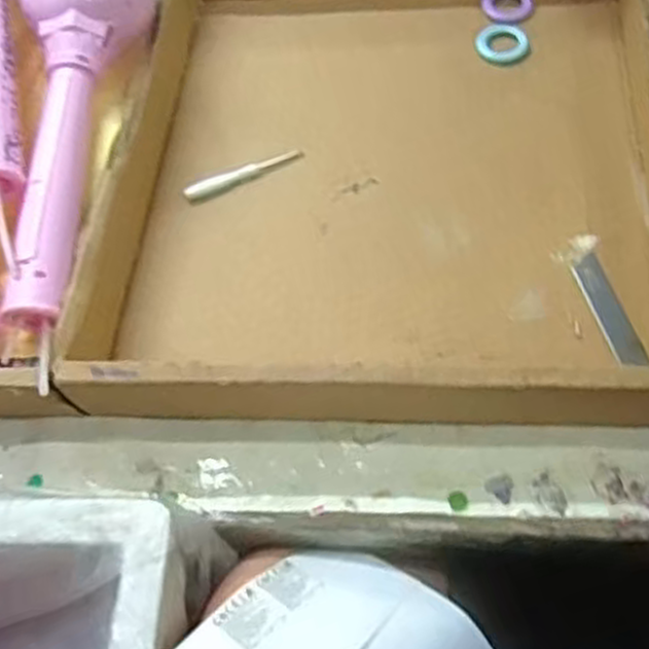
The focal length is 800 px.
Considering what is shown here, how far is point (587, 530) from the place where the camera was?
42.1 cm

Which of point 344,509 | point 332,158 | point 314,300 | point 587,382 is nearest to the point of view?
point 587,382

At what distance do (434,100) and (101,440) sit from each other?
320mm

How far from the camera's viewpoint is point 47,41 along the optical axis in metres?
0.534

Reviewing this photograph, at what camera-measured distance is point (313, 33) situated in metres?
0.616

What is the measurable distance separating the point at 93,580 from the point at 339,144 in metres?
0.314

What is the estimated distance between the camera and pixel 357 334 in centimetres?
48.2

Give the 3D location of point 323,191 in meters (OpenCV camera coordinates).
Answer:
(0.000, -0.090, 0.541)

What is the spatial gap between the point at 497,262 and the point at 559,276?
3.9 centimetres

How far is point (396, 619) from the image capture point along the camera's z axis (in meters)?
0.423

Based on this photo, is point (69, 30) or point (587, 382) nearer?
point (587, 382)

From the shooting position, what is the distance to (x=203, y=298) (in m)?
0.510

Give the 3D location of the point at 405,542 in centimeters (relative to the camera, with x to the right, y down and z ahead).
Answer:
(4.4, 11.7, 43.9)

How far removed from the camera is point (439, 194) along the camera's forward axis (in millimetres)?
525

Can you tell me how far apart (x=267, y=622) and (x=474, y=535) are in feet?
0.377

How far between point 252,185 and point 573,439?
26.8 cm

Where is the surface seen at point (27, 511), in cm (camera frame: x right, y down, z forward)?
(-15.3, 9.6, 43.6)

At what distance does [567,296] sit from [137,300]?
0.267 meters

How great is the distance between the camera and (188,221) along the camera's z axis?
54.2cm

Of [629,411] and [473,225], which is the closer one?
[629,411]

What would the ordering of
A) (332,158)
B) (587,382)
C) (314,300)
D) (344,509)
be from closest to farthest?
1. (587,382)
2. (344,509)
3. (314,300)
4. (332,158)

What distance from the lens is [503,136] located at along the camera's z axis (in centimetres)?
54.4

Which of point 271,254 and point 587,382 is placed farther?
point 271,254
